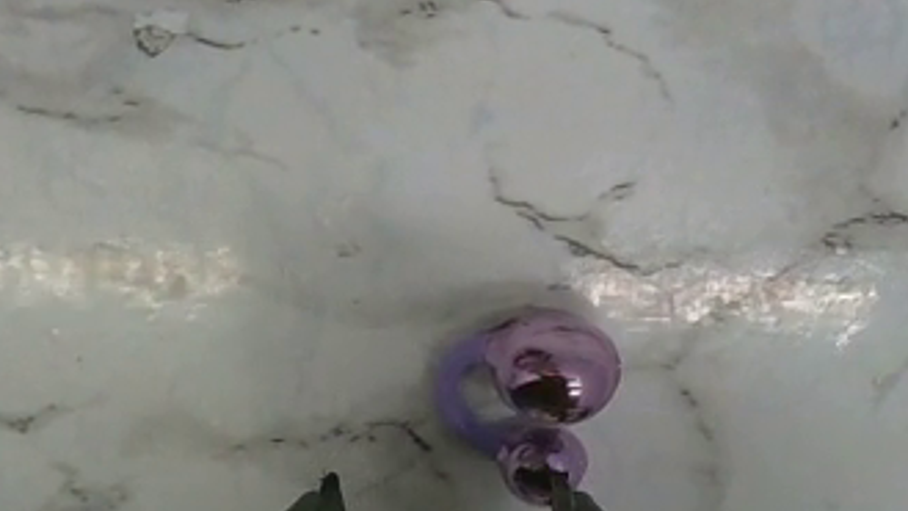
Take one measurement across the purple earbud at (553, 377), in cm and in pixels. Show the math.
True span: about 2.7 cm
Endpoints: (479, 449), (601, 332)
Span in pixels = sqrt((601 - 479)^2 + (449 - 332)^2) = 169 px
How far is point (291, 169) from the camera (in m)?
0.15
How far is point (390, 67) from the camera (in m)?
0.15
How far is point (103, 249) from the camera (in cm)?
15.2
